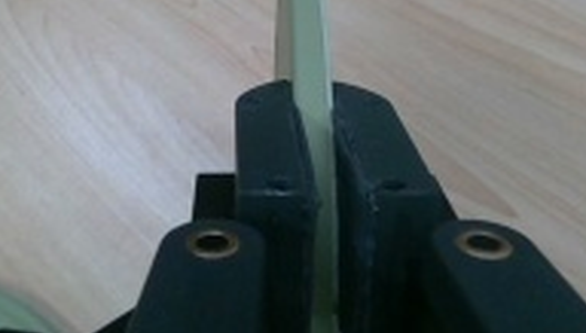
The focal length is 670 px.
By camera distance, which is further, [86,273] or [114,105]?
[114,105]

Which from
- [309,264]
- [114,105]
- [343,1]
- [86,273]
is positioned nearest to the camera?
[309,264]

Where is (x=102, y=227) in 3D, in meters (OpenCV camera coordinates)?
(-0.078, 0.025, 0.272)

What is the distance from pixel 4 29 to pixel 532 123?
24.8cm

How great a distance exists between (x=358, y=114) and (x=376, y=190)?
23 mm

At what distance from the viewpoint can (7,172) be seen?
0.922 ft

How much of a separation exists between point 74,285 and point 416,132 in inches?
6.04

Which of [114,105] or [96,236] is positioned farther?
[114,105]

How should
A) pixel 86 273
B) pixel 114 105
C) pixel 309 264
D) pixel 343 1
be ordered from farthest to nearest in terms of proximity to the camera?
pixel 343 1 > pixel 114 105 > pixel 86 273 > pixel 309 264

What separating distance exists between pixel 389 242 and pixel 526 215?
21.2 centimetres

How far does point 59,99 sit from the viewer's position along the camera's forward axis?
29.4 centimetres

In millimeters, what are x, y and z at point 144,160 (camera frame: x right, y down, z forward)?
(-64, -3, 283)

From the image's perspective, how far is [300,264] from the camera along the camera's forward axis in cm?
7.9

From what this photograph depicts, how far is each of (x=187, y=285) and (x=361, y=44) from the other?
252 millimetres

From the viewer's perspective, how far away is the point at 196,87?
0.973ft

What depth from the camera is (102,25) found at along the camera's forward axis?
31.0 centimetres

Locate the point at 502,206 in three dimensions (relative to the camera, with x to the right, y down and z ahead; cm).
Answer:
(8.3, 1.5, 27.5)

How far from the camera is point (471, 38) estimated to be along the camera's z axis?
305mm

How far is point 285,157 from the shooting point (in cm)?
8.4

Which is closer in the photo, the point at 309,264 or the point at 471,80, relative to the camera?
the point at 309,264

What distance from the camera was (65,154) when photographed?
0.933 feet

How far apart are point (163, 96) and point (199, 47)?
0.098 feet

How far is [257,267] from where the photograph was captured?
2.72 inches
